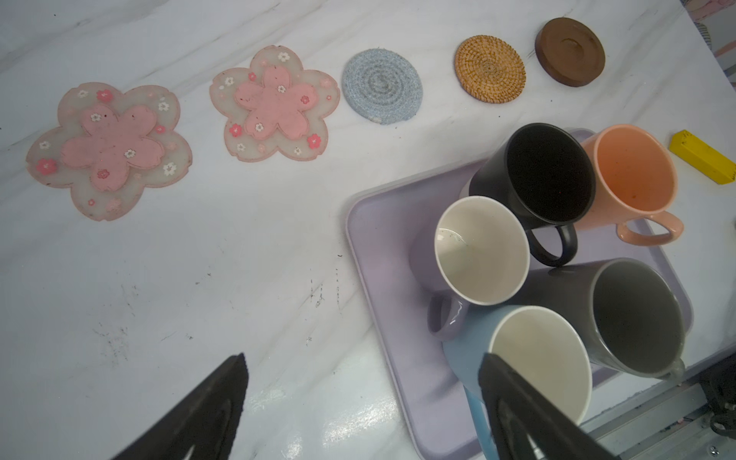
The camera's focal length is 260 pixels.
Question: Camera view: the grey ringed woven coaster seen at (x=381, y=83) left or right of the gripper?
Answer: right

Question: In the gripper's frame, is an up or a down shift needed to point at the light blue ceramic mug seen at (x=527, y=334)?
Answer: down

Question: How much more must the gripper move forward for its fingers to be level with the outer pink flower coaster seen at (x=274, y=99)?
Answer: 28.7 centimeters

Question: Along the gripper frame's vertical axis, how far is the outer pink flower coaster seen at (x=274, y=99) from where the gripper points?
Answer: up 7.2 centimeters

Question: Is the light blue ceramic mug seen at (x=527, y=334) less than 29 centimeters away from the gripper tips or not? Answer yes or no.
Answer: yes

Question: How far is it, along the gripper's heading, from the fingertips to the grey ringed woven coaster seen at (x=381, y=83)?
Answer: 31.9 centimeters

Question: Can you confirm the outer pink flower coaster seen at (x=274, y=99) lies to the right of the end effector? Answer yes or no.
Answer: no

